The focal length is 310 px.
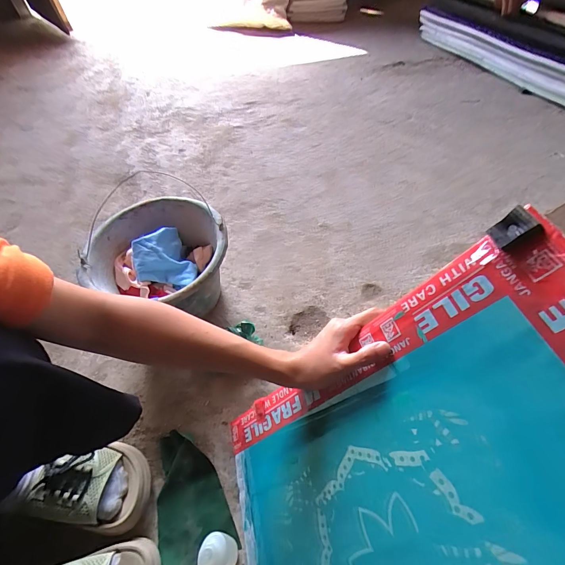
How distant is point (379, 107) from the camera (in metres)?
1.103

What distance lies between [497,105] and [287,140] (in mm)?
793

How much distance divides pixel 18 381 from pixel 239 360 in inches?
7.10

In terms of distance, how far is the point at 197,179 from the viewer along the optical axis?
2.880 ft

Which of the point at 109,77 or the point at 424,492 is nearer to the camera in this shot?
the point at 424,492

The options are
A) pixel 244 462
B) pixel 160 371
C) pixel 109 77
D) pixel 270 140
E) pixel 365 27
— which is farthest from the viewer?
pixel 365 27

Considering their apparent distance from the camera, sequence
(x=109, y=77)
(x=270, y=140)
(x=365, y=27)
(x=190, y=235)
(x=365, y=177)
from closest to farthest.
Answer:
(x=190, y=235), (x=365, y=177), (x=270, y=140), (x=109, y=77), (x=365, y=27)

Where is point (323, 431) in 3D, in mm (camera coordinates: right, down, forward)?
(44, 160, 334)

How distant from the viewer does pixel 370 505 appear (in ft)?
0.912

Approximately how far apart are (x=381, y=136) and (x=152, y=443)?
3.341ft

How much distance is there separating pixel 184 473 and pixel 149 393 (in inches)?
5.71

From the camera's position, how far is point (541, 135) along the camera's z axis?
96.8 cm

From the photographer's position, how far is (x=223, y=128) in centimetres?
102.4

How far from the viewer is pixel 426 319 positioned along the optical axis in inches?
10.61

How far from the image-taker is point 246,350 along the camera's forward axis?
332mm

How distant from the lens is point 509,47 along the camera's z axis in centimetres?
122.5

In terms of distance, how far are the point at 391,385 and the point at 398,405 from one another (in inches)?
0.68

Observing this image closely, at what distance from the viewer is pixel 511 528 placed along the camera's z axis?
7.92 inches

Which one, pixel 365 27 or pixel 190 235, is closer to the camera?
pixel 190 235

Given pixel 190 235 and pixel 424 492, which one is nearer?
pixel 424 492

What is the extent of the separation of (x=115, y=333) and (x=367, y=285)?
489 mm

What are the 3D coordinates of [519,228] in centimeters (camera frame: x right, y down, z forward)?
(16.5, -3.8, 21.8)

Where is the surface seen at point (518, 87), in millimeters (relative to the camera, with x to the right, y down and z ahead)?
(903, -745, 1193)
